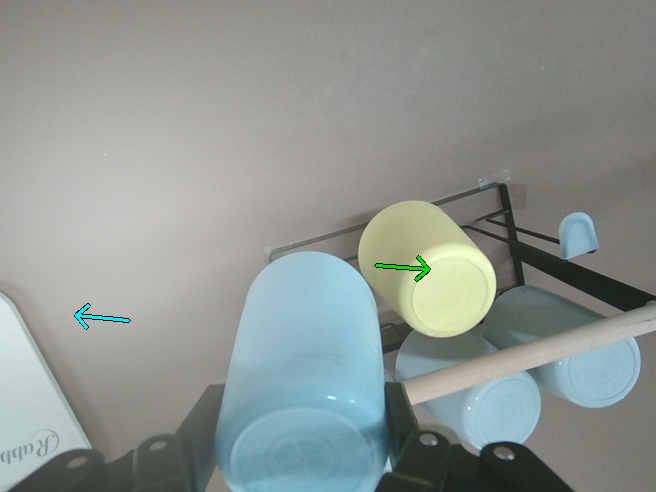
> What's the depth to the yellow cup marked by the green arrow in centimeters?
Maybe 21.8 centimeters.
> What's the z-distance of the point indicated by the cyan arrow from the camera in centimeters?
Around 36.6 centimeters.
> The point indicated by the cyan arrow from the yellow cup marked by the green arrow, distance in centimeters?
Just about 33.0 centimeters.
